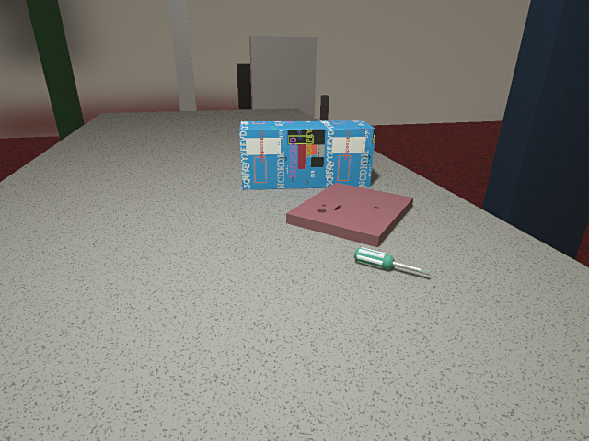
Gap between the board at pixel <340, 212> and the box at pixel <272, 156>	1.7 centimetres
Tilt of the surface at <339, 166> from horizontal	90°
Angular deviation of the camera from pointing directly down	66°
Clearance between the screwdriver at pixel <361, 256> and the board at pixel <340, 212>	3.4 centimetres
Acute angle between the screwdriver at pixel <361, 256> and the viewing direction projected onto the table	61°
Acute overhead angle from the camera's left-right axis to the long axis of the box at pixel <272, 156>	6°
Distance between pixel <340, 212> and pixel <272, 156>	17.8 centimetres
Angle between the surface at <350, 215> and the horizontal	0°
